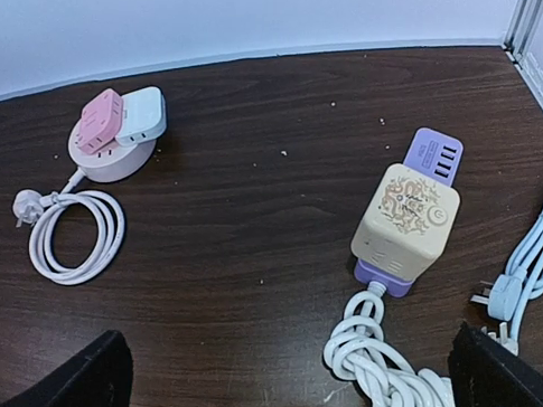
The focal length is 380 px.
1. If crop_x is updated from the purple strip at (434, 155)'s center x to the round pink socket at (106, 161)'s center x, does the crop move toward the left or right?
left
2. Taking horizontal pixel position as a number rising toward the right, does the beige cube plug at (404, 214) score lower than the round pink socket at (106, 161)?
no
